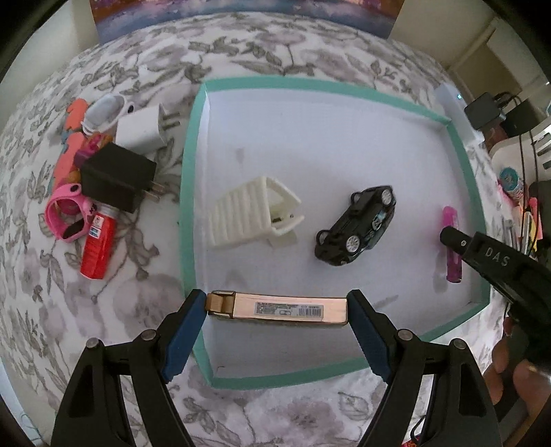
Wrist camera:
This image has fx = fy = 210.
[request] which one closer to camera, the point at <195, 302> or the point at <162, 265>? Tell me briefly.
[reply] The point at <195, 302> is closer to the camera.
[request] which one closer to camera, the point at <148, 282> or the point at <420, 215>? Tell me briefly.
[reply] The point at <148, 282> is closer to the camera.
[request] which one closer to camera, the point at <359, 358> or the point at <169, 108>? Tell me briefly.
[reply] The point at <359, 358> is closer to the camera.
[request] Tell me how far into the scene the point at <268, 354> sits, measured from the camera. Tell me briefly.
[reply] 138 mm, roughly.
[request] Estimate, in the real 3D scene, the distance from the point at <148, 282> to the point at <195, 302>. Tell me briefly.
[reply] Approximately 70 mm.
